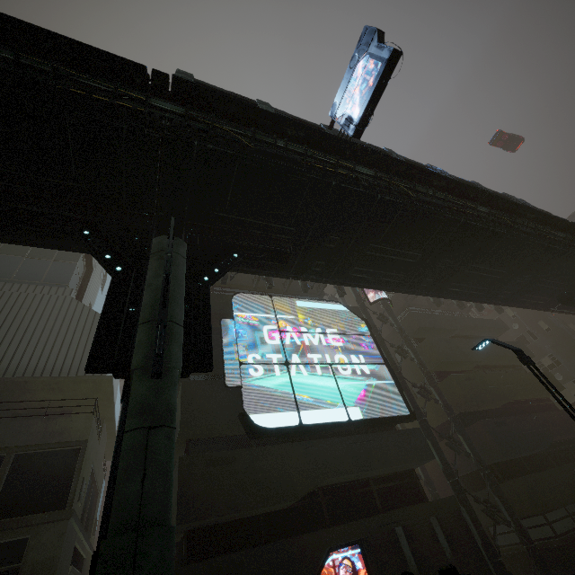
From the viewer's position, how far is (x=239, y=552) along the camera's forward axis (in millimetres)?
9203

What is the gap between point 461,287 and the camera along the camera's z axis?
14797 millimetres

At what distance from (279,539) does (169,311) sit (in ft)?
35.4

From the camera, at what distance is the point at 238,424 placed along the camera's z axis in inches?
479

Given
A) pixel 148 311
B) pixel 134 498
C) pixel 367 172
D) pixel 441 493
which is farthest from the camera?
pixel 441 493

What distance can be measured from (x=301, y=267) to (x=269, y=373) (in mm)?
5806

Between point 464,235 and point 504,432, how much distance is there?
1310 cm

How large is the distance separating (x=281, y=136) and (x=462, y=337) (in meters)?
24.8

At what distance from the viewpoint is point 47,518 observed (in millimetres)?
11172

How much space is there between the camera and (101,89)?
257 inches

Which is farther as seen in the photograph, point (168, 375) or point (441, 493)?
point (441, 493)

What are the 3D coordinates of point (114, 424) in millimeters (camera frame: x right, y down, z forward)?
(-11373, 9010, 18906)

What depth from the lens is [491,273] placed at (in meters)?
14.5

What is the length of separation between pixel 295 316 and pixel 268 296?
213 centimetres

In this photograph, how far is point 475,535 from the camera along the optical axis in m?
12.2

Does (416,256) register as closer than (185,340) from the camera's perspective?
No

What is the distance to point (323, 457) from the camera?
12.3 m

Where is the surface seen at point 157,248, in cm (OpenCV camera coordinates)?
(-295, -89, 654)

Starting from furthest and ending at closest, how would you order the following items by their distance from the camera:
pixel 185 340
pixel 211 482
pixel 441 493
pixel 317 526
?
pixel 441 493
pixel 317 526
pixel 211 482
pixel 185 340

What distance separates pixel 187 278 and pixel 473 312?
3987cm

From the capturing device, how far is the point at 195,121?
737 centimetres

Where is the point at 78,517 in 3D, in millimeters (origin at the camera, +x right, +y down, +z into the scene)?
(-9593, 10542, 13203)

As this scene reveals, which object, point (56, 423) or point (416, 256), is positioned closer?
point (416, 256)
